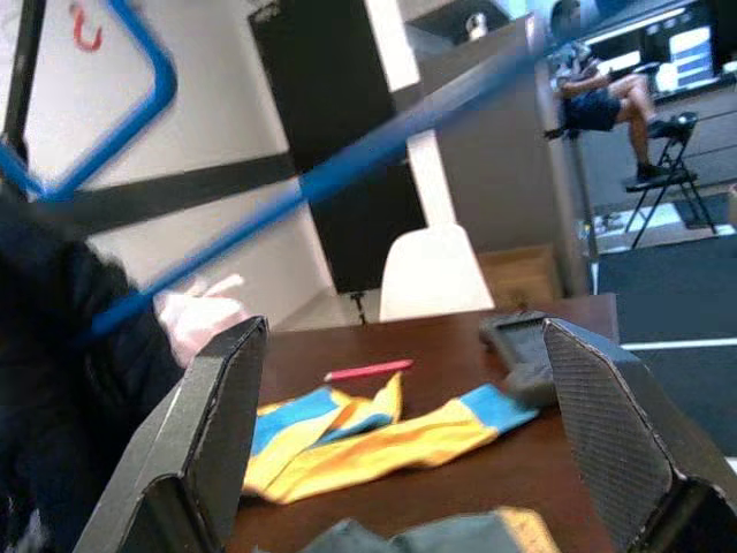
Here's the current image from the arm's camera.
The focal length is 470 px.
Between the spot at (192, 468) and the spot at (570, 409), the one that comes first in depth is the spot at (192, 468).
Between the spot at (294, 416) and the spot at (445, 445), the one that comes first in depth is the spot at (445, 445).
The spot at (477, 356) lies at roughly 65.4 centimetres from the camera.
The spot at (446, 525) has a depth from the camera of 34.8 centimetres.
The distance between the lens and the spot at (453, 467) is 43.8 centimetres.
